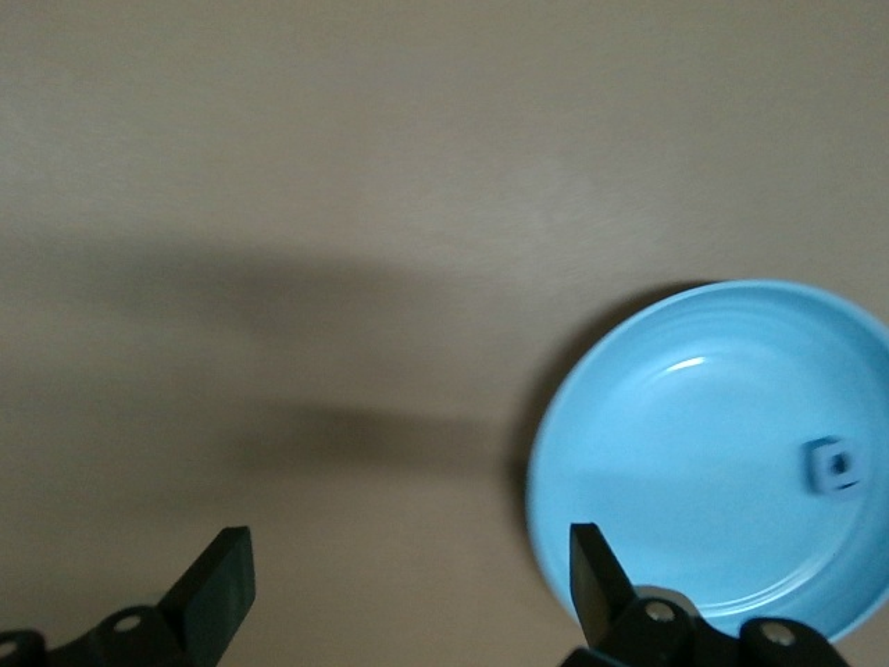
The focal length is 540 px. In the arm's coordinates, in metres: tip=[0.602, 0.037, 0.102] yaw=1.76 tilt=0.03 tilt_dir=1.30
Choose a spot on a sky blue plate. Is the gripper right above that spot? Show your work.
Sky blue plate: at (717, 434)
Going straight down, the gripper lands at: (418, 427)
Error right in the picture ≈ 0.152 m
Error up in the picture ≈ -0.006 m
Picture right, in the arm's axes = (cos(yaw), sin(yaw)) = (cos(1.76), sin(1.76)) = (-0.188, 0.982)
Picture up, in the arm's axes = (-sin(yaw), cos(yaw)) = (-0.982, -0.188)
Move = error right * picture right + error up * picture up = 0.152 * (-0.188, 0.982) + (-0.006) * (-0.982, -0.188) = (-0.023, 0.150) m
Goal = tip + move = (0.602, 0.037) + (-0.023, 0.150) = (0.579, 0.187) m
Distance to move = sqrt((-0.023)^2 + 0.150^2) = 0.152 m
Lined up (within 0.02 m)? 0.152 >= 0.02, so no
